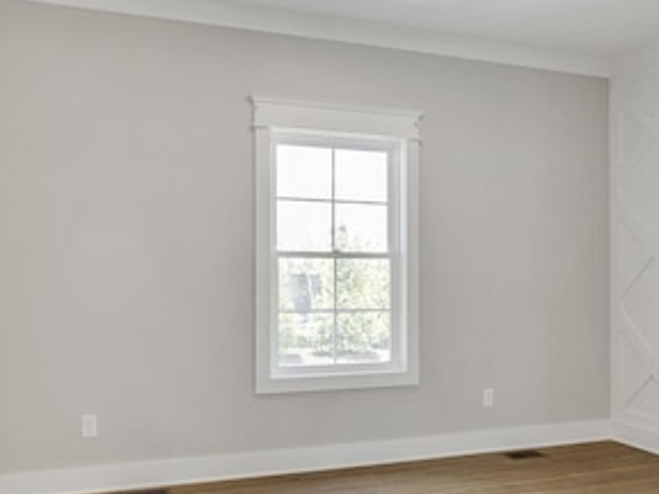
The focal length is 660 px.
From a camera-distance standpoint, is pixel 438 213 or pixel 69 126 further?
pixel 438 213

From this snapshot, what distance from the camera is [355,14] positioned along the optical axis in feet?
13.2

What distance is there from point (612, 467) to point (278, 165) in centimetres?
275

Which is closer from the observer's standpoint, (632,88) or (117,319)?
(117,319)

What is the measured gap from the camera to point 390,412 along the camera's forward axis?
410 cm

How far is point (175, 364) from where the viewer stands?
368 centimetres

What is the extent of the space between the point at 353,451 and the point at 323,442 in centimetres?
20

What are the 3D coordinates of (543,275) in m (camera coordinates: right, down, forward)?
(1.49, 0.20, 4.53)

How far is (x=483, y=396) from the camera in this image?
14.2ft

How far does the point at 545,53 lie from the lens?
458cm

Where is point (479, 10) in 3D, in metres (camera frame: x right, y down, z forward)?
(0.89, -1.39, 3.91)

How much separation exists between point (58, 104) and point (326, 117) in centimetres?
148

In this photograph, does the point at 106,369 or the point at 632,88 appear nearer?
the point at 106,369

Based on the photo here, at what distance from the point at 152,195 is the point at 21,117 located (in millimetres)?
751

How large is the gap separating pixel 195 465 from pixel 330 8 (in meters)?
2.73

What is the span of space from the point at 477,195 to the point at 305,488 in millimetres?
2169

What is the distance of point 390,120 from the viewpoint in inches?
164

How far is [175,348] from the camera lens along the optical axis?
12.1 ft

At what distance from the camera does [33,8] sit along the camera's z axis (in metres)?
3.56

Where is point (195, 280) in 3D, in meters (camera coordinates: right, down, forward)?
(-0.75, 0.19, 3.75)

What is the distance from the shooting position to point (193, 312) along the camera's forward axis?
3738 mm
